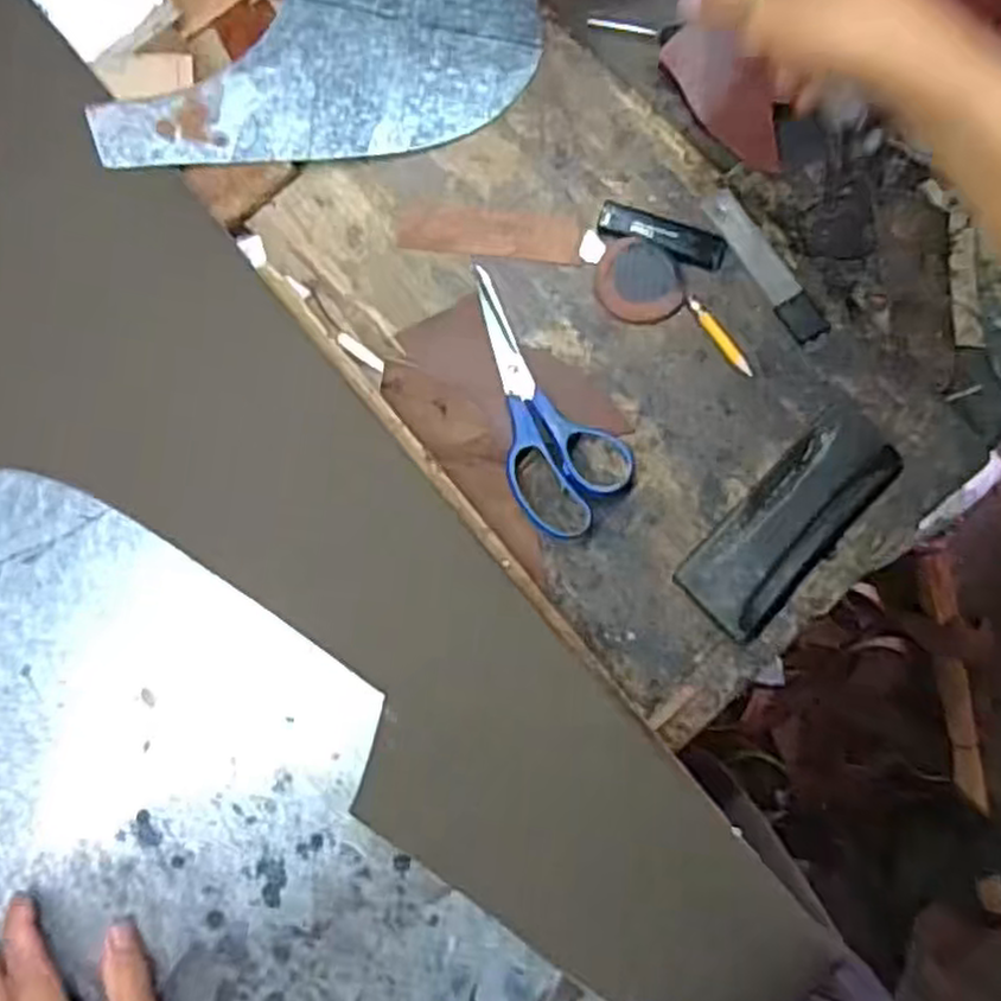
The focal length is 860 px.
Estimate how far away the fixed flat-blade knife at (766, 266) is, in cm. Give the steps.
Edges: (713, 192), (817, 340)
True size across the line of sight ≈ 11.5 cm
Apparent size = √((817 − 713)² + (340 − 192)²) = 181 px
Distance = focal length × true size / apparent size = 860 × 11.5 / 181 = 54.6 cm
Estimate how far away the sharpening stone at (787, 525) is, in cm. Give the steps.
Edges: (878, 430), (705, 615)
True size across the line of sight ≈ 15.2 cm
Apparent size = √((878 − 705)² + (615 − 430)²) = 253 px
Distance = focal length × true size / apparent size = 860 × 15.2 / 253 = 51.7 cm
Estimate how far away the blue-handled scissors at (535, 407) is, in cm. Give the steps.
Edges: (473, 268), (636, 469)
True size across the line of sight ≈ 16.2 cm
Apparent size = √((636 − 473)² + (469 − 268)²) = 259 px
Distance = focal length × true size / apparent size = 860 × 16.2 / 259 = 53.8 cm
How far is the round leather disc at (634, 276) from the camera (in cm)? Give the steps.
Edges: (594, 281), (684, 281)
True size across the line of sight ≈ 5.8 cm
Apparent size = 684 − 594 = 90 px
Distance = focal length × true size / apparent size = 860 × 5.8 / 90 = 55.4 cm
